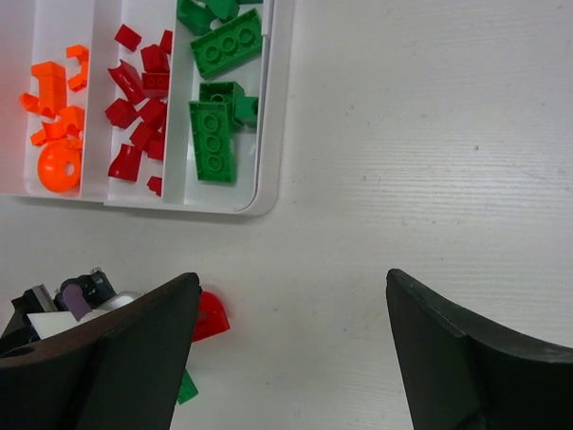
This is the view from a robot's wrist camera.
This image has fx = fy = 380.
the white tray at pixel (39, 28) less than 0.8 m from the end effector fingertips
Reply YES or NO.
YES

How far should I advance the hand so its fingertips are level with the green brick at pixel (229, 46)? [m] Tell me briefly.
Roughly 0.235 m.

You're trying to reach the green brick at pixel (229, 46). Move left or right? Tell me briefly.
Easy: left.

